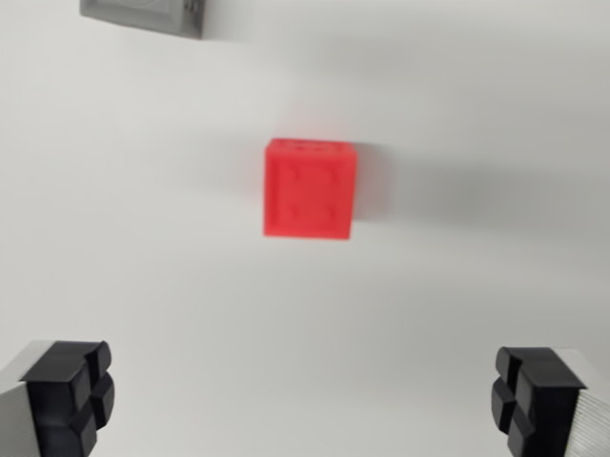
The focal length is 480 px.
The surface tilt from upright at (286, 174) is 89 deg.
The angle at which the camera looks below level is 73 deg.
